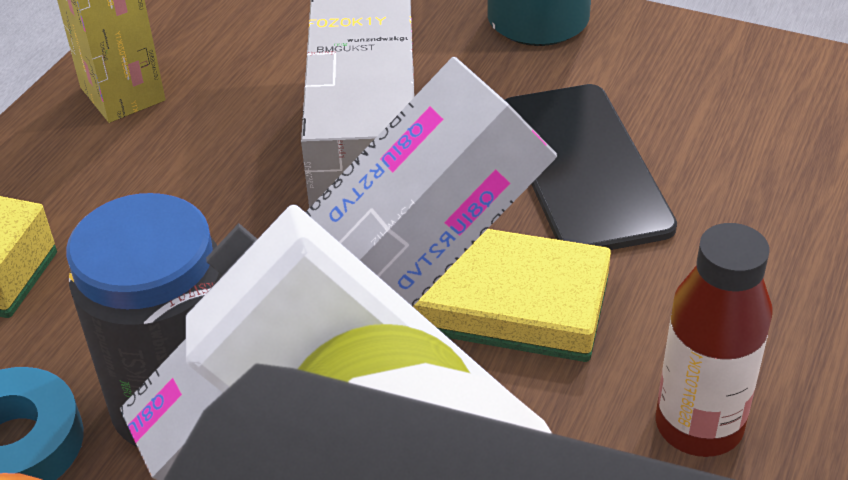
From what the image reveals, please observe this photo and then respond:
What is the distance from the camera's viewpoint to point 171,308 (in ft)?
1.868

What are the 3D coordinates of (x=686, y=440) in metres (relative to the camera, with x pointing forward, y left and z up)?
(0.624, -0.128, -0.098)

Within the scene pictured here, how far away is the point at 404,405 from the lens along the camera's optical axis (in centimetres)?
25.6

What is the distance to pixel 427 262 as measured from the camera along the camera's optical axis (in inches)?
19.16

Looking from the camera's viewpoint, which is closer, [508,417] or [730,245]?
[508,417]

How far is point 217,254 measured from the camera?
15.91 inches

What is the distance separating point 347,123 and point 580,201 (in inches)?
6.20

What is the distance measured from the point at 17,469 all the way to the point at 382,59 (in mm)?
293

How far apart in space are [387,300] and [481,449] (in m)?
0.148

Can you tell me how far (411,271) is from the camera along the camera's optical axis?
485 millimetres

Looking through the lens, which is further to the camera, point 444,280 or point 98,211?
point 444,280

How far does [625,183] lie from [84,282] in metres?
0.341

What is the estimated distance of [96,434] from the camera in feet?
2.130

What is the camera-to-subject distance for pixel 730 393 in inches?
23.44

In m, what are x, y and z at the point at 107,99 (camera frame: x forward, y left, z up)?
(0.820, 0.203, 0.090)

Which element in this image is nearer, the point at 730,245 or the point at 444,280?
the point at 730,245

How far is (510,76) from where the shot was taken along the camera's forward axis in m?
0.857

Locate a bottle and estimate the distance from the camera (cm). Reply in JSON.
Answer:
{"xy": [715, 343], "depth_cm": 57.2}
